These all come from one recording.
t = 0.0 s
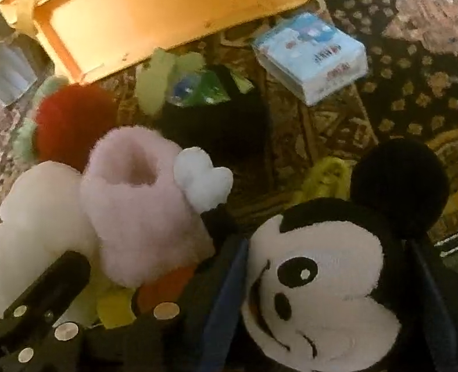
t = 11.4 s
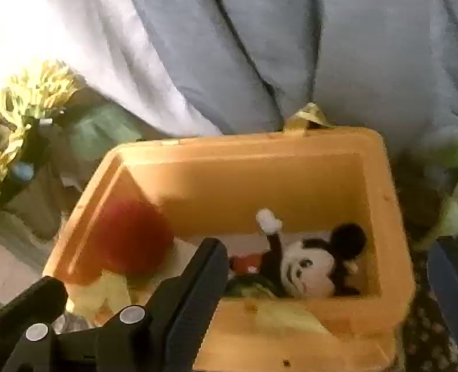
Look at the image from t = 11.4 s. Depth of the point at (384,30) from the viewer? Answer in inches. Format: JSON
{"answer_in": 9.8}
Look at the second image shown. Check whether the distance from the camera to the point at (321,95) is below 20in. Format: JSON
{"answer": true}
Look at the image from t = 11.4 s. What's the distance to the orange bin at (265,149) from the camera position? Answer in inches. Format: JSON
{"answer_in": 13.9}
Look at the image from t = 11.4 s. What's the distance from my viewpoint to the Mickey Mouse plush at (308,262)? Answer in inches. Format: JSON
{"answer_in": 12.6}
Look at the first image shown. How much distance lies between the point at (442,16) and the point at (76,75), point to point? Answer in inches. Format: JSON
{"answer_in": 14.2}
